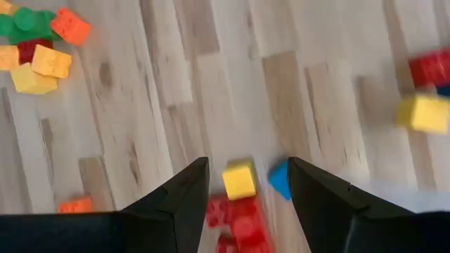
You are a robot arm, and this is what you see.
up-down alignment to the yellow cube at column 239, row 180, tool frame	3.3 inches down
the yellow cube at column 239, row 180 camera distance	9.5 inches
